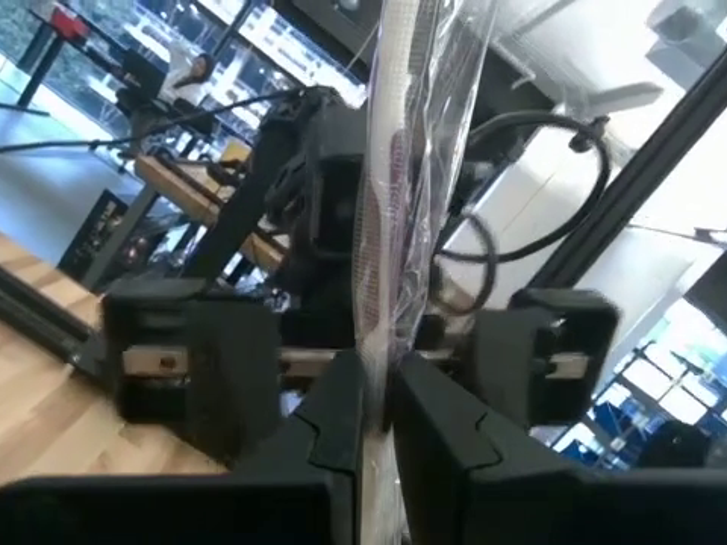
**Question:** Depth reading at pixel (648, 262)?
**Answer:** Seen from the camera, pixel (648, 262) lies at a depth of 3.94 metres.

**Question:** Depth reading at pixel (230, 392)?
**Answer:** Seen from the camera, pixel (230, 392) lies at a depth of 0.14 metres.

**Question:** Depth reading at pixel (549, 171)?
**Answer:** Seen from the camera, pixel (549, 171) lies at a depth of 4.31 metres.

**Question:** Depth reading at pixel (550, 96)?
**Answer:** Seen from the camera, pixel (550, 96) lies at a depth of 4.32 metres.

